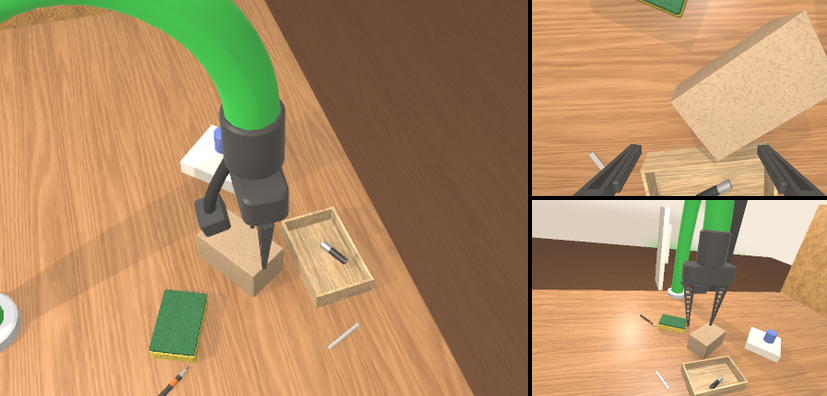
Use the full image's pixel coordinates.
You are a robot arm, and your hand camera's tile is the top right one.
Prompt: Based on this wrist cam shot, is the driver bit left of where the TCP is now?
Response: yes

Prompt: Going 4 cm along the direction the fingers point: short of the battery still?
Response: yes

Prompt: For alignment with the battery, how should the TCP move sideways and vertically in the tool frame? Tell me briefly.
Response: Adjust 2.1 cm right and 10.7 cm down.

Prompt: From the tips of the fingers, how far forward along the approach axis is the driver bit? Tell me briefly.
Response: It's 8.2 cm.

